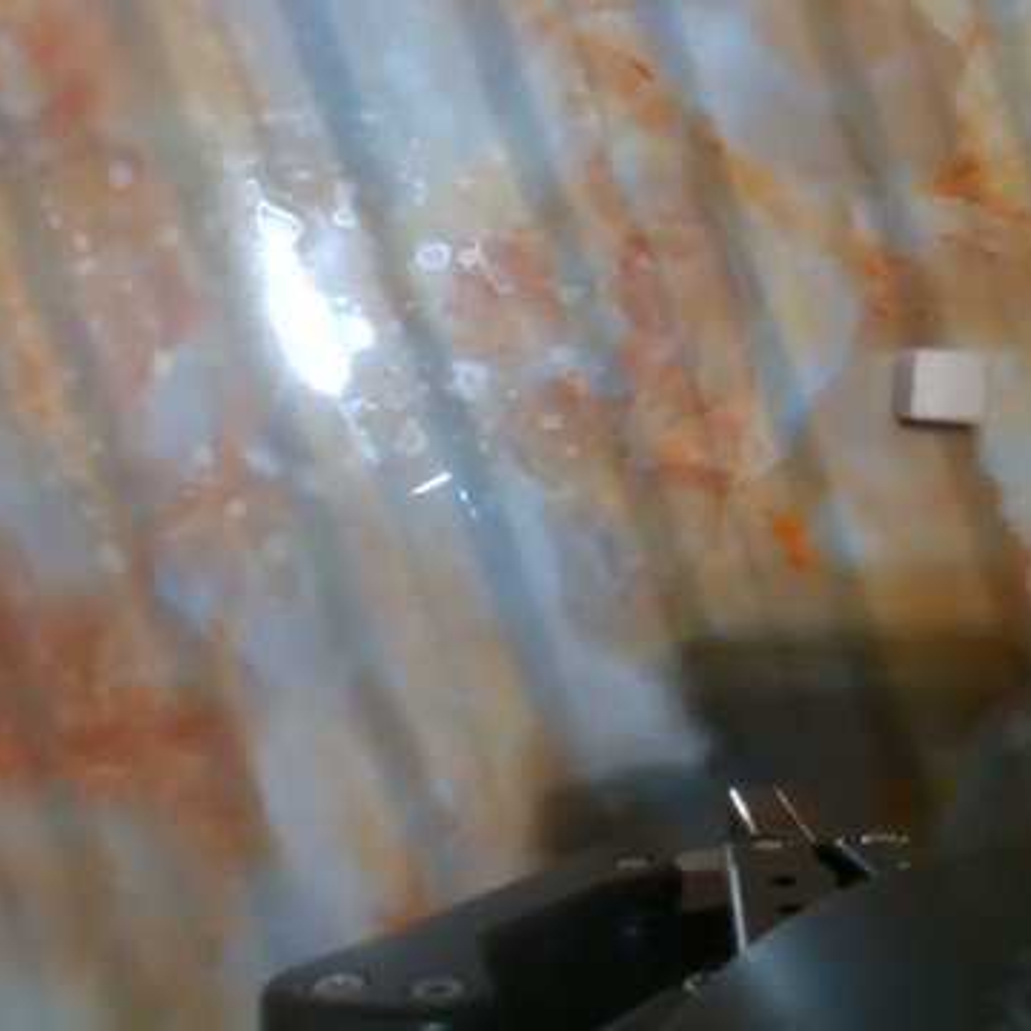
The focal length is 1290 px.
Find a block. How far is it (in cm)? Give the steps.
Pixel: (935, 373)
Edges: (897, 388), (983, 388)
Apparent size = 983 - 897 = 86 px
Real size ≈ 2.3 cm
Distance = focal length × real size / apparent size = 1290 × 2.3 / 86 = 34.5 cm
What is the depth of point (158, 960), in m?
0.36
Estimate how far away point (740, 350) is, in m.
0.36
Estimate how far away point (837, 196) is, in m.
0.36
